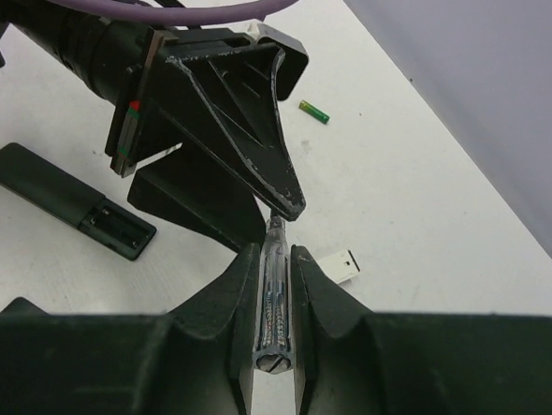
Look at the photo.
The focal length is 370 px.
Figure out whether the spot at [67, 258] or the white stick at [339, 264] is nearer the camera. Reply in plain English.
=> Measured from the camera, the closer of the white stick at [339, 264] and the spot at [67, 258] is the spot at [67, 258].
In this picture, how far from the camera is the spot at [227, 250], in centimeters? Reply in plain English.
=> The estimated depth of the spot at [227, 250] from the camera is 36.0 cm.
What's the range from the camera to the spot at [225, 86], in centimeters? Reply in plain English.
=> The camera sees the spot at [225, 86] at a depth of 16.5 cm.
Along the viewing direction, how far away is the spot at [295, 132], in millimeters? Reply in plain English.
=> Seen from the camera, the spot at [295, 132] lies at a depth of 462 mm.
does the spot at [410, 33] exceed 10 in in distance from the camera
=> yes
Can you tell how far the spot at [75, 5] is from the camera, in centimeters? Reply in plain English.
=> Seen from the camera, the spot at [75, 5] lies at a depth of 15.2 cm.
